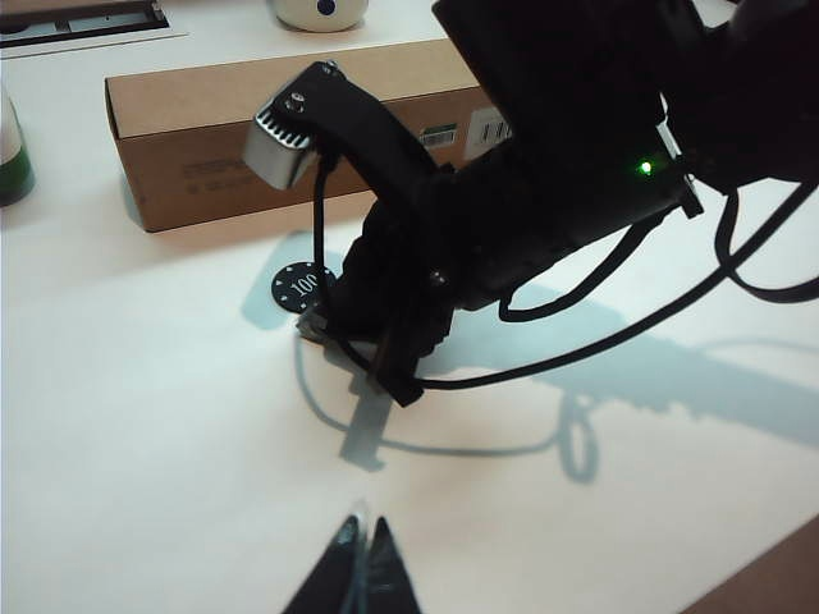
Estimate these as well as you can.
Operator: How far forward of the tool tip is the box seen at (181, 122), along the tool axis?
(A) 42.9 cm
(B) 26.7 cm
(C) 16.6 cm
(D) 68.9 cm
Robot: (B) 26.7 cm
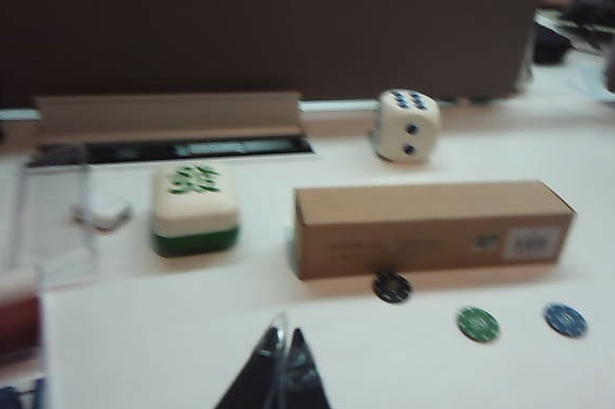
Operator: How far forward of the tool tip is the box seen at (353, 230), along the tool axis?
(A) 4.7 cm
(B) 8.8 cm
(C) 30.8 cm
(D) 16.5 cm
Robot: (C) 30.8 cm
